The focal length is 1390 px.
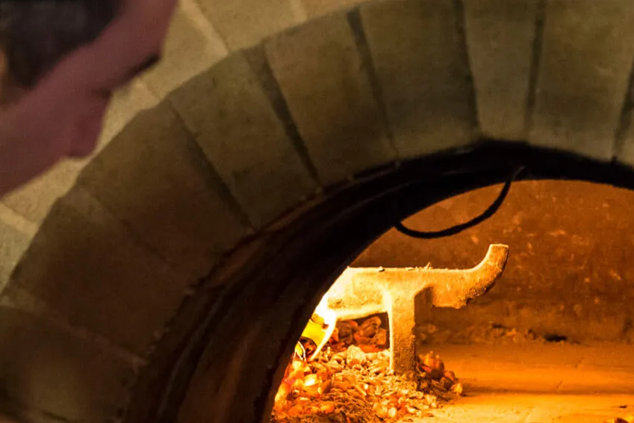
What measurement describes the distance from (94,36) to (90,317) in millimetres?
747

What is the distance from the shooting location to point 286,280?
6.62ft

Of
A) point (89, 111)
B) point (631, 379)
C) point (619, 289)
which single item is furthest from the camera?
point (619, 289)

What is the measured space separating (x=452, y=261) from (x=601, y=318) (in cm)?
45

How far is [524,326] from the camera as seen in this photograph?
3786 millimetres

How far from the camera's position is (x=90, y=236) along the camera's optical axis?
167cm

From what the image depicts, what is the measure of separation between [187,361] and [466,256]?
211cm

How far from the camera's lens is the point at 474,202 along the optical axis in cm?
378

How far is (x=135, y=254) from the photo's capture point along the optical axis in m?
1.67

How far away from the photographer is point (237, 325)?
1938 mm

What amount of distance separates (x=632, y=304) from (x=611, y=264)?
12 cm

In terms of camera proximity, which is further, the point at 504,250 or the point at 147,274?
the point at 504,250

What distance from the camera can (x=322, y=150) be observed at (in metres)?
1.63

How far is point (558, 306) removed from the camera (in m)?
3.78

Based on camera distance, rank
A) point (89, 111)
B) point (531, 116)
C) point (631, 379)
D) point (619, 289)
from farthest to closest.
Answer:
point (619, 289) → point (631, 379) → point (531, 116) → point (89, 111)

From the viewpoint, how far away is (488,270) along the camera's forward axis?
3.26 m

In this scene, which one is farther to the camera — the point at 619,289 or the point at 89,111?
the point at 619,289

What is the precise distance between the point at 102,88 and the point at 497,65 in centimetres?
69

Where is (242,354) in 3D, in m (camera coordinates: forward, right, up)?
(2.05, -0.11, -0.21)

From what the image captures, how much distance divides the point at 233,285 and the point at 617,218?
7.11 feet

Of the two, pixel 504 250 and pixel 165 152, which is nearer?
pixel 165 152

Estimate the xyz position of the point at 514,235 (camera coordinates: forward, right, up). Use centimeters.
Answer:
(383, 55, -6)

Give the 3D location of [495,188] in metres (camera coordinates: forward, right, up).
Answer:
(3.83, 0.50, 0.06)
